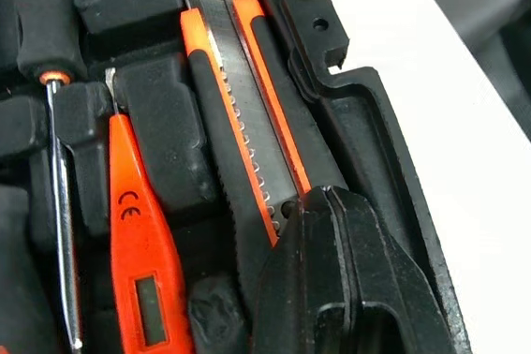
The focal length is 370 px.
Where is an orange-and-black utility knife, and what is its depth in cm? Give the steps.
Pixel: (272, 155)
Opposite edges: (209, 143), (312, 119)
Apparent size = sqrt((312 - 209)**2 + (143 - 119)**2) = 106 px
True size ~ 3.0 cm
Depth = focal length * true size / apparent size = 370 * 3.0 / 106 = 10.5 cm
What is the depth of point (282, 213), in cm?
10.2
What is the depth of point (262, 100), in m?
0.112
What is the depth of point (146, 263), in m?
0.092
